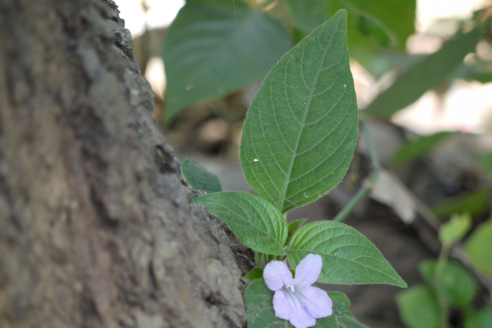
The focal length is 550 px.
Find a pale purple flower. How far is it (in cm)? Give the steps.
Position in the image: (298, 291)
Endpoints: (280, 261), (315, 324)
Size in pixels = √((315 - 280)² + (324 - 261)²) = 72 px
Physical size ≈ 2.9 cm
Depth = focal length · physical size / size in pixels = 550 · 2.9 / 72 = 22.2 cm
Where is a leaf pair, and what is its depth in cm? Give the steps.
Position in the image: (304, 240)
Endpoints: (195, 198), (405, 283)
Size in pixels = √((405 - 195)² + (283 - 198)²) = 227 px
Physical size ≈ 9.2 cm
Depth = focal length · physical size / size in pixels = 550 · 9.2 / 227 = 22.3 cm
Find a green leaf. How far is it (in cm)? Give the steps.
Position in the image: (303, 120)
Endpoints: (277, 205), (338, 13)
Size in pixels = √((338 - 277)² + (205 - 13)²) = 201 px
Physical size ≈ 8.6 cm
Depth = focal length · physical size / size in pixels = 550 · 8.6 / 201 = 23.5 cm
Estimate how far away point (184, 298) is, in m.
0.19
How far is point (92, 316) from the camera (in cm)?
17.7
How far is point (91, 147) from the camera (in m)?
0.18
